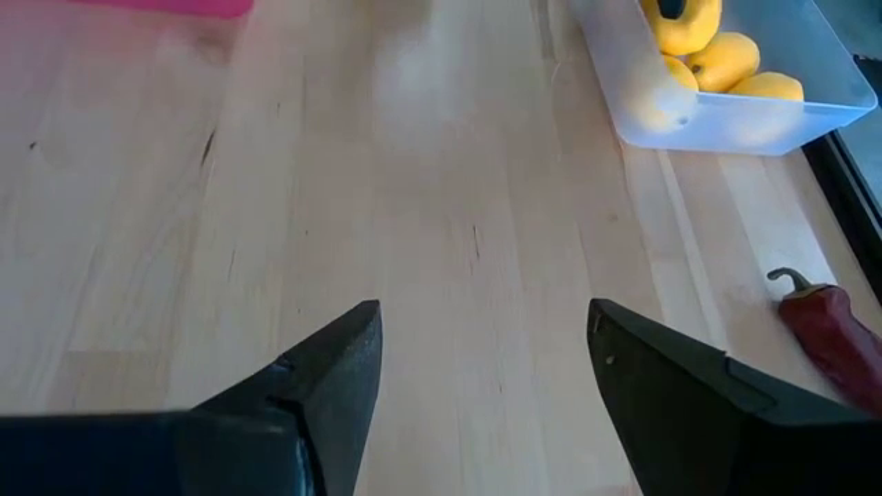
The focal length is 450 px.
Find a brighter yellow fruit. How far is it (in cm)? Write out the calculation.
Position in the image: (684, 33)
Opposite edges: (651, 28), (718, 28)
Span in pixels = 718 − 651 = 67 px
Actual span ≈ 5.2 cm
Distance = focal length × actual span / span in pixels = 450 × 5.2 / 67 = 34.9 cm
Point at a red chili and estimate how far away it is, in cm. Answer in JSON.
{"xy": [841, 345], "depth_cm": 27.7}
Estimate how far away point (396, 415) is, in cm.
22.6
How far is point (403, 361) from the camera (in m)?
0.239
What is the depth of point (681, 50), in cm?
33.3
